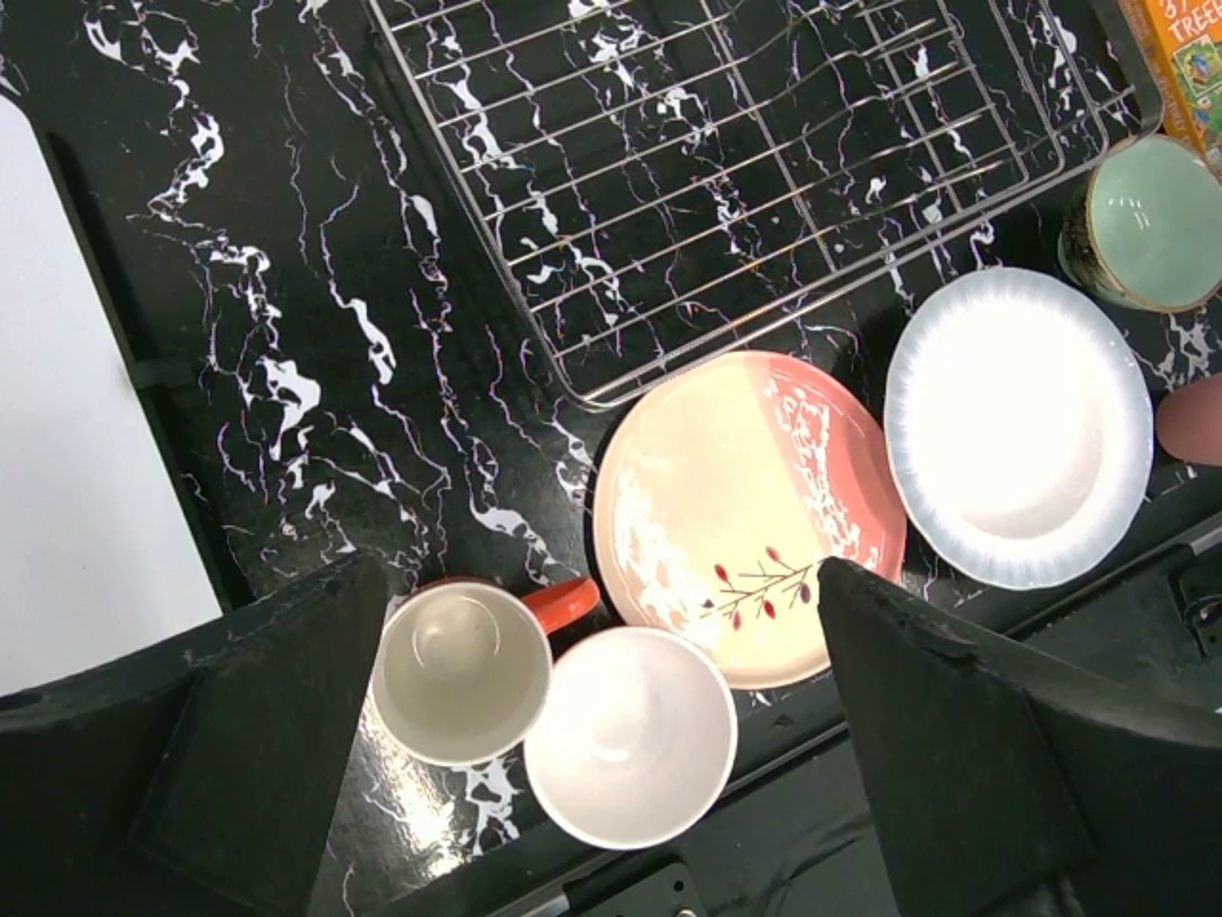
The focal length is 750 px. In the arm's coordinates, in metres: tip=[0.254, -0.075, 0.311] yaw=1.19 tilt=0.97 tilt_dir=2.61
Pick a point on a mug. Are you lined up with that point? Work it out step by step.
Mug: at (461, 686)
Going straight down, the gripper lands at: (496, 540)
Gap right in the image ≈ -0.021 m
Gap up in the image ≈ -0.069 m
Image right, in the arm's axes = (cos(yaw), sin(yaw)) = (cos(1.19), sin(1.19)) = (0.372, 0.928)
Image up, in the arm's axes = (-sin(yaw), cos(yaw)) = (-0.928, 0.372)
Move = gap right × image right + gap up × image up = -0.021 × (0.372, 0.928) + (-0.069) × (-0.928, 0.372) = (0.056, -0.045) m
New position = tip + move = (0.254, -0.075) + (0.056, -0.045) = (0.310, -0.120) m
Distance to move = √(0.056² + (-0.045)²) = 0.072 m
Lined up (within 0.02 m)? 0.072 ≥ 0.02, so no
